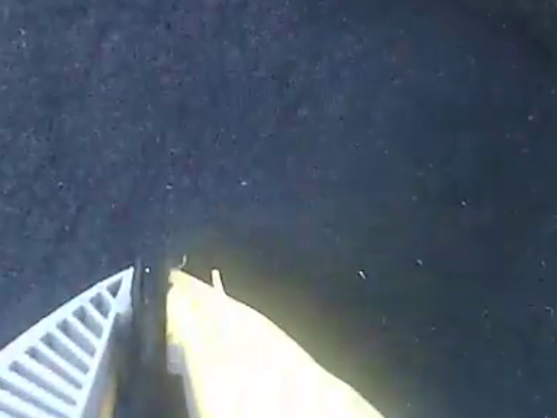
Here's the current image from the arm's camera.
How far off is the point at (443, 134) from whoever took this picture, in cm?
15.5 centimeters
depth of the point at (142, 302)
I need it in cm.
13.5 centimeters
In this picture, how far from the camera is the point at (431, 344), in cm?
14.9 centimeters
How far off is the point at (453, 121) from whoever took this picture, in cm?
15.8 centimeters
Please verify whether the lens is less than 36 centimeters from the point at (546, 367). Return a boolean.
true
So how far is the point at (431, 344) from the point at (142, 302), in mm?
64 millimeters
